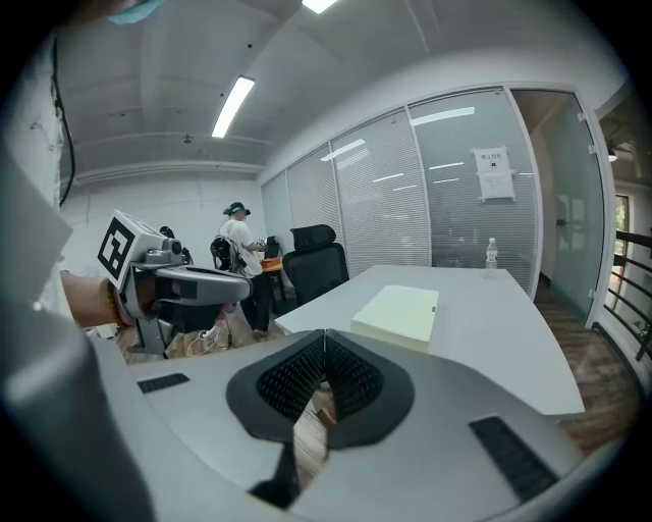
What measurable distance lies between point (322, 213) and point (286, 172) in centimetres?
120.5

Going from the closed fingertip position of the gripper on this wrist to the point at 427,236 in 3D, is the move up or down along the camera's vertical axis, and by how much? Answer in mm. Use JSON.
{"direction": "up", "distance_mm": 276}

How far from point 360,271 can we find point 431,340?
65.19 inches

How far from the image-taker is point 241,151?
2.86 metres

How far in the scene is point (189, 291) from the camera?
0.383 feet

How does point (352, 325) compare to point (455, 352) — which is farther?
point (352, 325)

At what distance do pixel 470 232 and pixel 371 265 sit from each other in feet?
3.74

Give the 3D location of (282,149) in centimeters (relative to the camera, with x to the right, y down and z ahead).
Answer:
(-85.4, -210.4, 257.4)

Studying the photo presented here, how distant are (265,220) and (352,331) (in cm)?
355.7

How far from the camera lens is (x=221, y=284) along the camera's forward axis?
0.433 ft

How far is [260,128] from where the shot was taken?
2567mm

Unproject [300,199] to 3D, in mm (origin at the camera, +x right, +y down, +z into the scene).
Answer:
(-458, -1003, 2521)

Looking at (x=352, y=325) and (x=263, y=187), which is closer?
(x=352, y=325)

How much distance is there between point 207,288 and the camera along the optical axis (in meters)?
0.12

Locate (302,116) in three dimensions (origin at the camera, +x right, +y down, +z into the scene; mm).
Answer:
(-425, -2418, 2083)

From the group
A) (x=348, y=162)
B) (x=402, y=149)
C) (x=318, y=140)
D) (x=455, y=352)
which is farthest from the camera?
(x=318, y=140)

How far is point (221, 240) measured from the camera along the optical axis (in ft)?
4.61

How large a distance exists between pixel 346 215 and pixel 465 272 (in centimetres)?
149.3

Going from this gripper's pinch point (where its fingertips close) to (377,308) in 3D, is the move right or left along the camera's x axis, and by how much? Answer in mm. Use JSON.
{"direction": "right", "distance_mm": 186}

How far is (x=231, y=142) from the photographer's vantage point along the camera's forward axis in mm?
2493

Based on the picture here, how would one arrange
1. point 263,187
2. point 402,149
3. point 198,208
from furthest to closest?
point 263,187 → point 198,208 → point 402,149

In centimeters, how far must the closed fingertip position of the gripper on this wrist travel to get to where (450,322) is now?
56.0

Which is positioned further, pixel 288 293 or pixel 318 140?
pixel 288 293

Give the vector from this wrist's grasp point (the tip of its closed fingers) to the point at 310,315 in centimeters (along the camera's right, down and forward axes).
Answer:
(-6.5, 19.3, 53.1)

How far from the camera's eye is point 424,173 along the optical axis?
1.27 m

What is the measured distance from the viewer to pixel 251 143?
277.6 centimetres

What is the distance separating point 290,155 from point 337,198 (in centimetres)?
138.7
